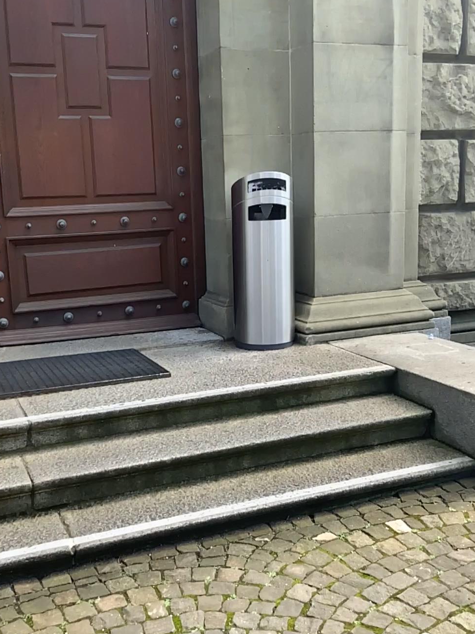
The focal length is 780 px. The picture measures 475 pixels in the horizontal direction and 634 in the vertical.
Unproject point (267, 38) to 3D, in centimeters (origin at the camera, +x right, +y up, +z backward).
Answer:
(18, 171, -485)

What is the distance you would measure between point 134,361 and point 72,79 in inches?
73.9

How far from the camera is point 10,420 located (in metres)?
3.52

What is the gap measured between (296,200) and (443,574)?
2730 millimetres

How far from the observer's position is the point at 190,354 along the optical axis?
4421 mm

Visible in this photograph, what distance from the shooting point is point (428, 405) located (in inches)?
161

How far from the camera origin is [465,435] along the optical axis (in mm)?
3778

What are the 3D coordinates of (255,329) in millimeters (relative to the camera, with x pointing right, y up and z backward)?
(111, -71, -4679)

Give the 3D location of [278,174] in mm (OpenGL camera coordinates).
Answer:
(252, 881, -4861)

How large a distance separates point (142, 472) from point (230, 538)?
0.57 metres

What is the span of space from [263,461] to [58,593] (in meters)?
1.17

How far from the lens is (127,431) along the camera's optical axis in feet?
11.9

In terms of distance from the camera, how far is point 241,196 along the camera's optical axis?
4719 mm

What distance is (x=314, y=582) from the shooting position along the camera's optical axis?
9.08 feet

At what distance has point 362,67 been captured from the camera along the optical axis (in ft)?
15.9

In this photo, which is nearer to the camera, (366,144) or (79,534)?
(79,534)

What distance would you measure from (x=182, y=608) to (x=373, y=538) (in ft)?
2.81

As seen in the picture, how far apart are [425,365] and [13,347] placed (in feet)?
7.59

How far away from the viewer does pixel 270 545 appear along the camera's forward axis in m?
3.05
